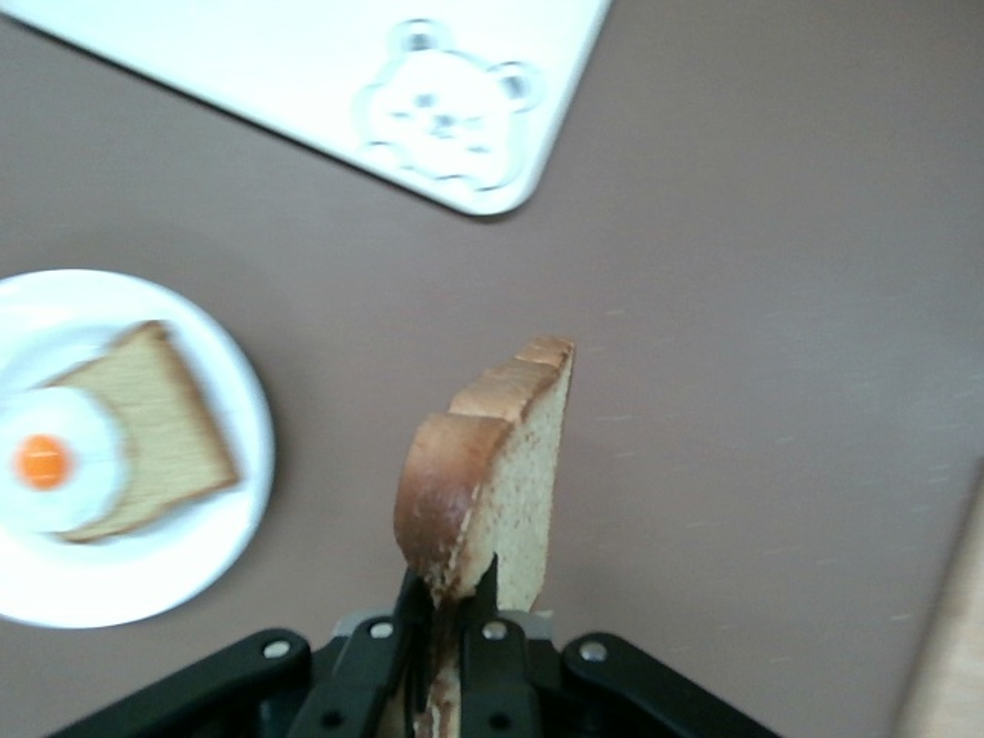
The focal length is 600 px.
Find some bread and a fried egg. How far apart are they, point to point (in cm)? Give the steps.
Bread: pixel (179, 457), depth ≈ 36.9 cm
Fried egg: pixel (63, 454), depth ≈ 36.2 cm
Offset in the image plane ≈ 6.8 cm
Depth offset = 36.9 - 36.2 = 0.7 cm
Distance = √(offset in the image plane² + depth offset²) = √(6.8² + 0.7²) = 6.8 cm
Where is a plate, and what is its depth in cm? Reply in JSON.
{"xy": [63, 315], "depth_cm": 37.2}
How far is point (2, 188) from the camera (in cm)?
38.9
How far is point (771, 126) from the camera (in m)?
0.430
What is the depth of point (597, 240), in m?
0.424
